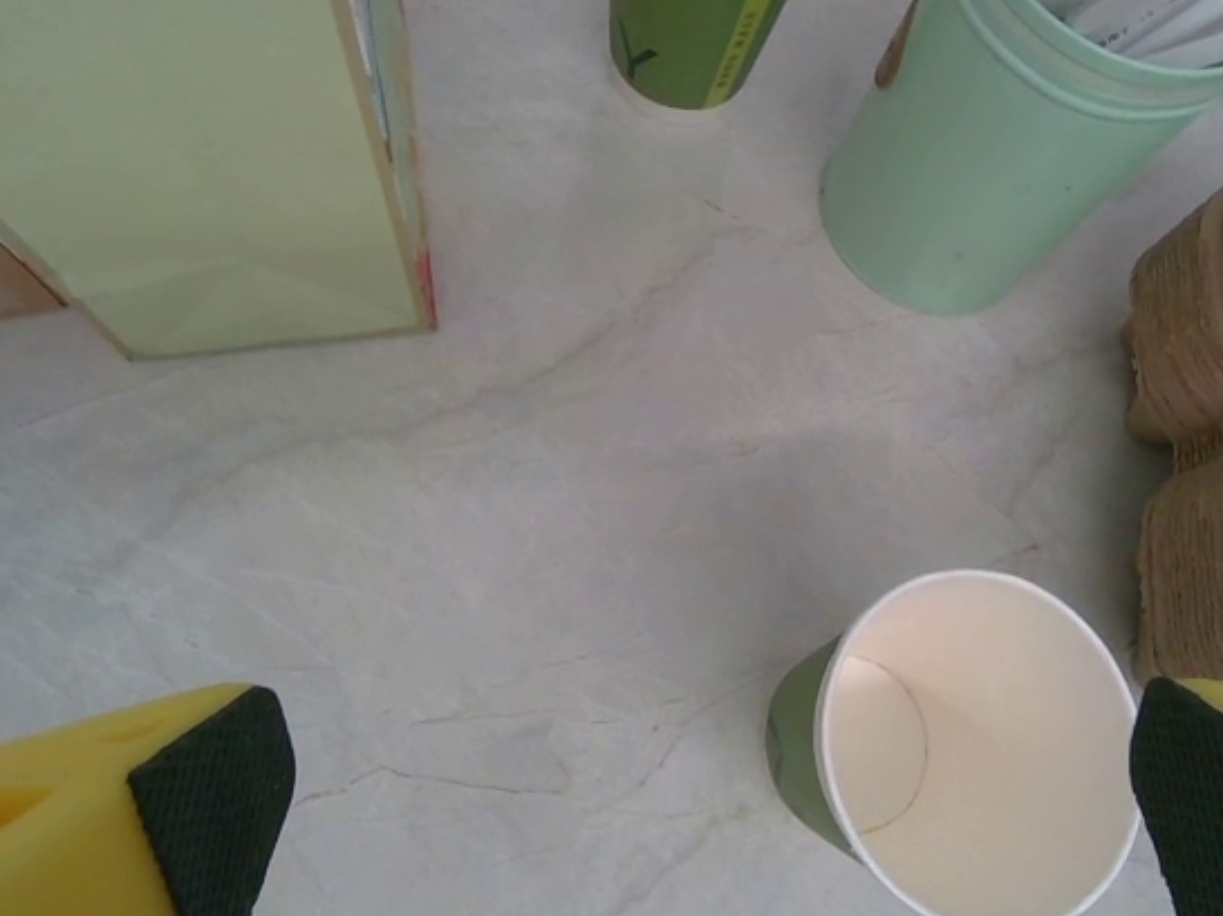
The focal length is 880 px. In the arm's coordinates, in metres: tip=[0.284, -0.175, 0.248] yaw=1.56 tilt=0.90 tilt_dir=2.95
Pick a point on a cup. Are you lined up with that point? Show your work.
Cup: pixel (968, 776)
Spot straight below the gripper: (559, 771)
Gap right in the image ≈ 0.137 m
Gap up in the image ≈ -0.003 m
Image right, in the arm's axes = (cos(yaw), sin(yaw)) = (cos(1.56), sin(1.56)) = (0.011, 1.000)
Image up, in the arm's axes = (-sin(yaw), cos(yaw)) = (-1.000, 0.011)
Move = gap right × image right + gap up × image up = 0.137 × (0.011, 1.000) + (-0.003) × (-1.000, 0.011) = (0.005, 0.137) m
Goal = tip + move = (0.284, -0.175) + (0.005, 0.137) = (0.289, -0.038) m
Length of the move = √(0.005² + 0.137²) = 0.137 m
Lined up (within 0.02 m)? 0.137 ≥ 0.02, so no
